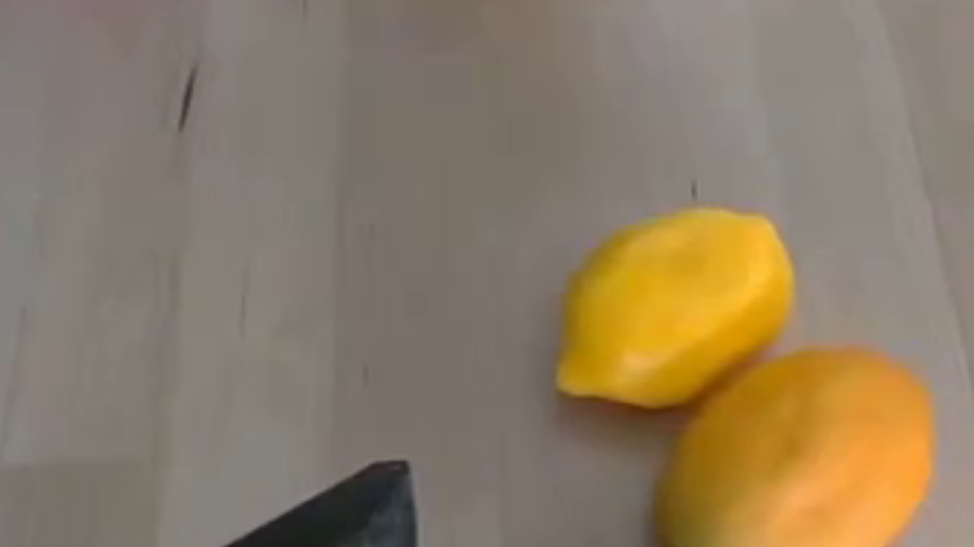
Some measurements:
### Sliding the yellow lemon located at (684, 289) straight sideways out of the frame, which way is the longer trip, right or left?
left

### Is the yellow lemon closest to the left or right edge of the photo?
right

